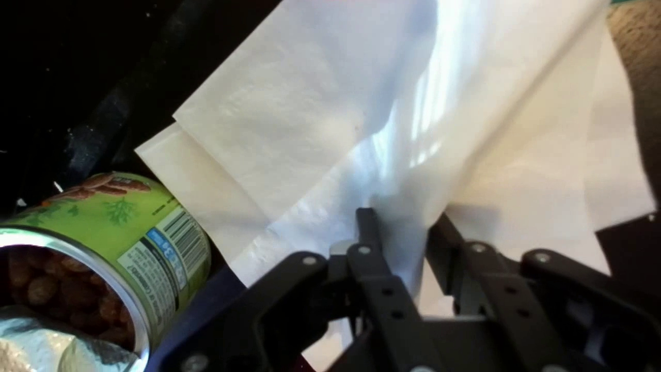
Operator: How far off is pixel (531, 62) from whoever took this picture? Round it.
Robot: 0.14 metres
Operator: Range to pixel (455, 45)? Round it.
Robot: 0.15 metres
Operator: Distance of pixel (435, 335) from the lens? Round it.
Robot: 0.09 metres
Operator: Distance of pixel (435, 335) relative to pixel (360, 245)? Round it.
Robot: 0.04 metres
